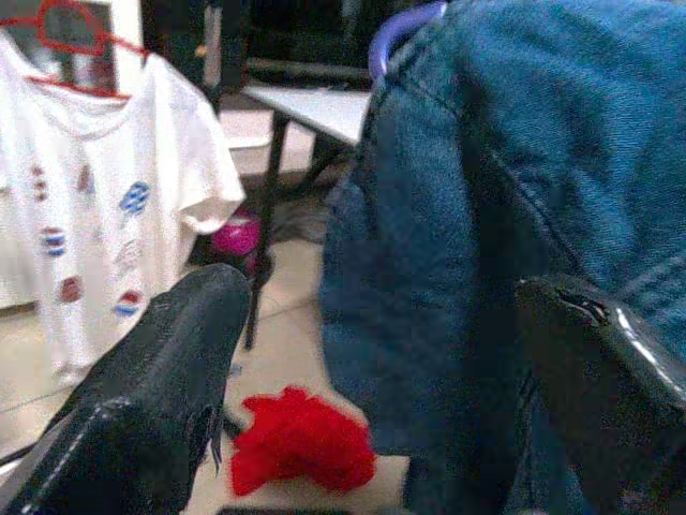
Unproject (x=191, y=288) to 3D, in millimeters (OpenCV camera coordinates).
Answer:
(-30, 5, 83)

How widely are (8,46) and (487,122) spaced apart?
26.99 inches

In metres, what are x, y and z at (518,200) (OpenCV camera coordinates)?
(0.050, -0.017, 0.126)

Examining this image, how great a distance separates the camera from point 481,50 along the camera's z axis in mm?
127

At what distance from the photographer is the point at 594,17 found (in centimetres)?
11.5

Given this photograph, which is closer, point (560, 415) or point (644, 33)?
point (560, 415)

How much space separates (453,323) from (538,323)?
0.070 metres

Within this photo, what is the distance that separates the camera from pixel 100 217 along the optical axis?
67.0 centimetres

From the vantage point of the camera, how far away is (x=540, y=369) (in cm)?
9.0

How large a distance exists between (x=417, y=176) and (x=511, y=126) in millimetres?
37

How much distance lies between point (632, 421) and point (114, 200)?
721 mm

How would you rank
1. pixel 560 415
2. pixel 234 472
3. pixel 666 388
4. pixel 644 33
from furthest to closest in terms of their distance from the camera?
pixel 234 472 → pixel 644 33 → pixel 560 415 → pixel 666 388

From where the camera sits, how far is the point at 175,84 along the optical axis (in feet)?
1.865

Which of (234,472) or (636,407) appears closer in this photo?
(636,407)

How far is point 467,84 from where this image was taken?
13.0cm

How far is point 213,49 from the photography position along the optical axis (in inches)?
26.22

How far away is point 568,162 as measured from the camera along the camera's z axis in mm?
115

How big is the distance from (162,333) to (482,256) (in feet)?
0.360

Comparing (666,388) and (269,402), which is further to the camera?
(269,402)

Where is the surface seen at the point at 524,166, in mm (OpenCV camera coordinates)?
(50, -26, 122)

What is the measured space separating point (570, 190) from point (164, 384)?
0.347 ft

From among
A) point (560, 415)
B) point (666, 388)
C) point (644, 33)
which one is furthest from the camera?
point (644, 33)

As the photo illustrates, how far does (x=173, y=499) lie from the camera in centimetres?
6.9
